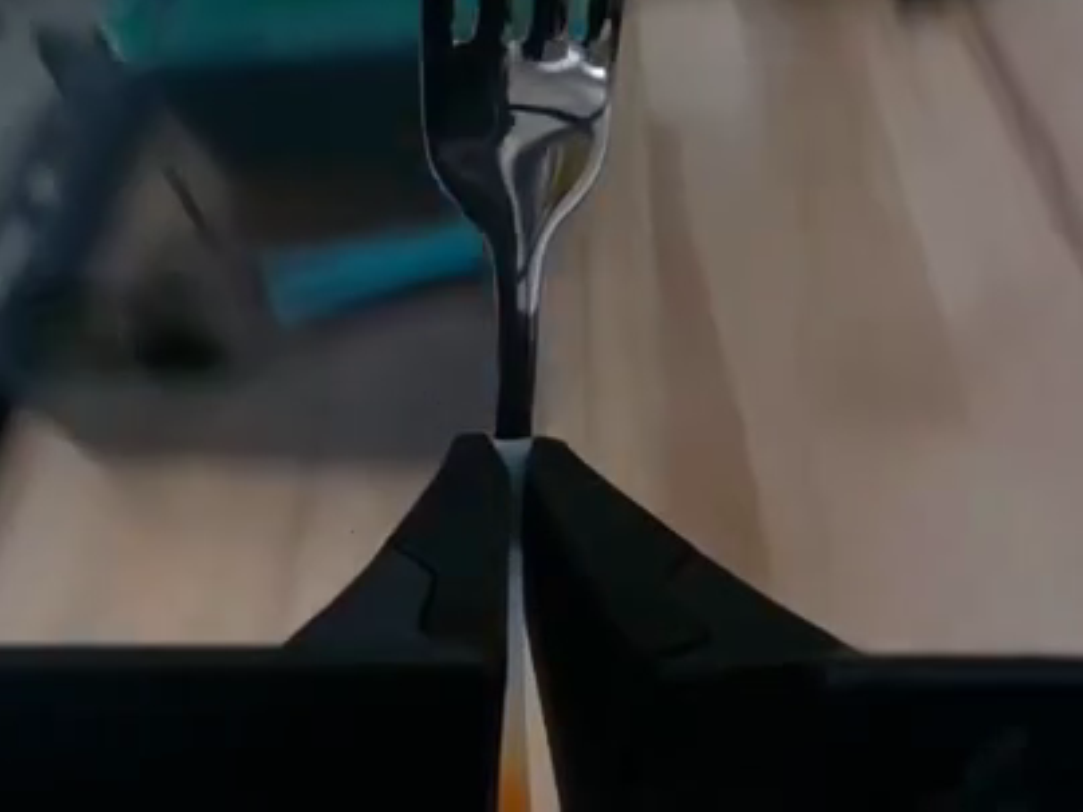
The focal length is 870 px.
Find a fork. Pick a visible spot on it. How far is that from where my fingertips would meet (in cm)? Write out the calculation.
Where the fingertips would meet: pixel (525, 489), depth ≈ 11.0 cm
Fork: pixel (513, 84), depth ≈ 10.0 cm
Ahead = object depth − fingertip depth = 10.0 − 11.0 = -1.0 cm
Right of the fingertips ≈ -0.2 cm
Down from the fingertips ≈ -4.8 cm
Straight-line distance = √(ahead² + right² + down²) = √((-1.0)² + (-0.2)² + (-4.8)²) = 4.9 cm
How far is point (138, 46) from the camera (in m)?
0.340
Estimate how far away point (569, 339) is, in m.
0.310
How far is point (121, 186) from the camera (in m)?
0.392
